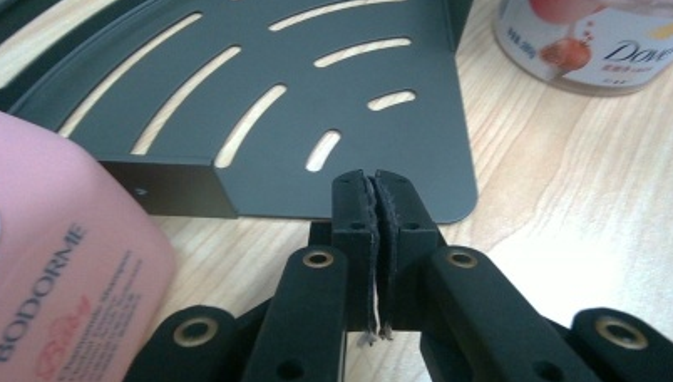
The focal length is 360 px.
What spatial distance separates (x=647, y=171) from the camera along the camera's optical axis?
16.4cm

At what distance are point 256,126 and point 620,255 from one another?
0.165 metres

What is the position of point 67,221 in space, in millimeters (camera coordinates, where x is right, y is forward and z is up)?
(-64, 86, -7)

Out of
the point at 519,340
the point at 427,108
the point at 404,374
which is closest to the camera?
the point at 519,340

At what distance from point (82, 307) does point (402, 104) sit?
151 millimetres

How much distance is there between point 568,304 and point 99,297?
157 mm

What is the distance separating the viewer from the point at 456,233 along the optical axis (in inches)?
5.85

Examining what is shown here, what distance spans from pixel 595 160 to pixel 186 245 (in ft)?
0.606

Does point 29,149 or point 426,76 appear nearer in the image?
point 29,149

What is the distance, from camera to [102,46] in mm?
204

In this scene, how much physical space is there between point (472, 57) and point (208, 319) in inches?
7.68

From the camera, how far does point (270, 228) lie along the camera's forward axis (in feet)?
0.491

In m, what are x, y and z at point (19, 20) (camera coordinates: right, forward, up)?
(-0.153, 0.173, 0.082)

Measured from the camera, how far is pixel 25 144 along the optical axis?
0.081m

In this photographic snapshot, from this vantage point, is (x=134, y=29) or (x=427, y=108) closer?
(x=427, y=108)

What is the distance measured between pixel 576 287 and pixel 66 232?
0.167 m

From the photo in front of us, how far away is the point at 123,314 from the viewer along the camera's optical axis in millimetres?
110

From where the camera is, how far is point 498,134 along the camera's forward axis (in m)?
0.174

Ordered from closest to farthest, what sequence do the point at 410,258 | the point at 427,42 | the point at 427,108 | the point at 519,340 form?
the point at 519,340 → the point at 410,258 → the point at 427,108 → the point at 427,42

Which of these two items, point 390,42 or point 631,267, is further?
point 390,42

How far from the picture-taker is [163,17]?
0.215m

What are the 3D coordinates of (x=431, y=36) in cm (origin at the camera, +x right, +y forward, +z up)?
(5.4, 20.6, 8.8)

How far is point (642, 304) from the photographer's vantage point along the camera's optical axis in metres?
0.135
